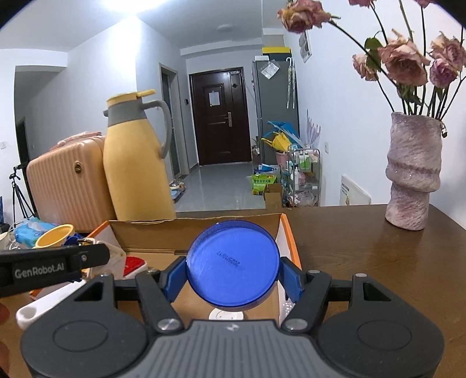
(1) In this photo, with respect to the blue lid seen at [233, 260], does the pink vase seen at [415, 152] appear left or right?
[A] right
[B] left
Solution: A
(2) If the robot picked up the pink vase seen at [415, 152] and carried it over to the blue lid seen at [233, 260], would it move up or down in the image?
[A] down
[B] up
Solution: A
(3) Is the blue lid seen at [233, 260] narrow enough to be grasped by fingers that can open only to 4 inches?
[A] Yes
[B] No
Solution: A
